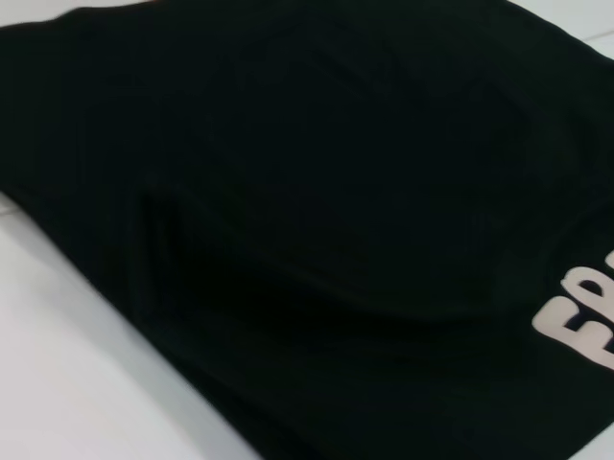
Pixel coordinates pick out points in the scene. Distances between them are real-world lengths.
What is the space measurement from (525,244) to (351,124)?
13.6cm

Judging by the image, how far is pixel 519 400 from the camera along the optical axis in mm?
254

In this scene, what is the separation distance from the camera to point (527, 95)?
17.74 inches

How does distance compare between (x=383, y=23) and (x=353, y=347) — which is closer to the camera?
(x=353, y=347)

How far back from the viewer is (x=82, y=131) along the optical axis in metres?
0.343

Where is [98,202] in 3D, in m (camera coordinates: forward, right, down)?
(0.304, -0.105, -0.016)

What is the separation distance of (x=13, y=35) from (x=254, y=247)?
24.9 cm

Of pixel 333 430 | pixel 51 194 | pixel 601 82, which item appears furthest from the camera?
pixel 601 82

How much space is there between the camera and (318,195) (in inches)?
13.18

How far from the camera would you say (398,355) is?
26.2cm

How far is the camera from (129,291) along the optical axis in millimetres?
266

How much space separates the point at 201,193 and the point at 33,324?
4.33 inches

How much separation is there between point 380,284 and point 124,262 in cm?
12.4

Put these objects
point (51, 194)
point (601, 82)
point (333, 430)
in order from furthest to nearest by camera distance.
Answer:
point (601, 82), point (51, 194), point (333, 430)

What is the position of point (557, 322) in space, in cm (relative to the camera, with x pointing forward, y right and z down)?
(28.9, 12.6, 4.4)

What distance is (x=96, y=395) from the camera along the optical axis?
0.231 m

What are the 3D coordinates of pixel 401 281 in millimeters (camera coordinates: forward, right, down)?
(295, 51, 24)

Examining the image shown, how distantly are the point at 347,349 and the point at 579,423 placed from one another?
0.102 m

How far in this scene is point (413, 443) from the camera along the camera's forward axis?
0.761 ft

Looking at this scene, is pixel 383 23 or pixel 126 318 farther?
pixel 383 23

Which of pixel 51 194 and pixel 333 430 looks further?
pixel 51 194

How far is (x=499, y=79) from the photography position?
1.521ft

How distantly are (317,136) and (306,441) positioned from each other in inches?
8.13
